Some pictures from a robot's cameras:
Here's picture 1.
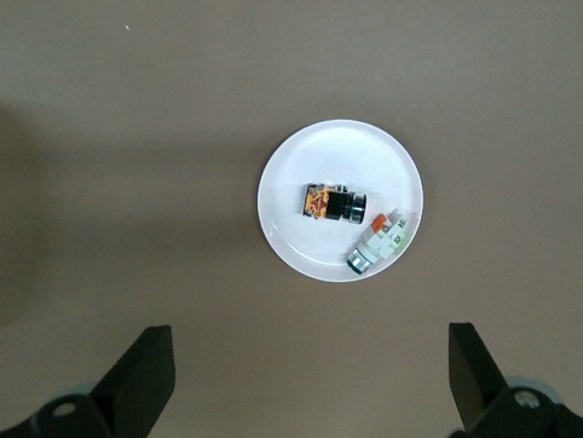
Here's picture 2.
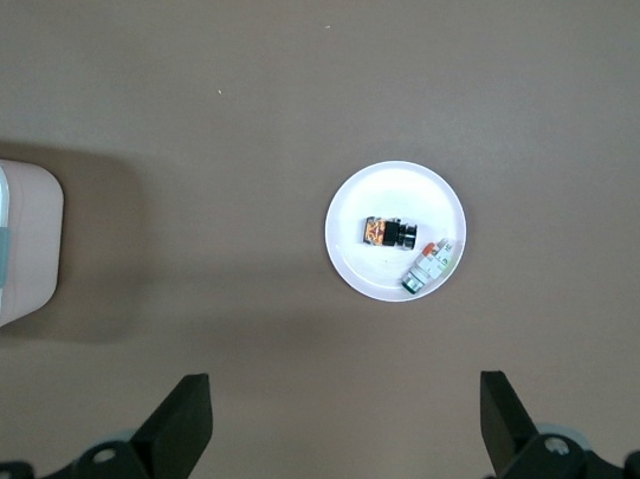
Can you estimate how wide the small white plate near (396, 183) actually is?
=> Around 18.6 cm across.
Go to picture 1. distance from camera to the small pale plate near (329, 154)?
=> About 52.6 cm from the camera.
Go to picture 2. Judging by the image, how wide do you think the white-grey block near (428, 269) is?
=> 3.8 cm wide.
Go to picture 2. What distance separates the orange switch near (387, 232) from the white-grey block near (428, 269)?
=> Straight line: 7.0 cm.
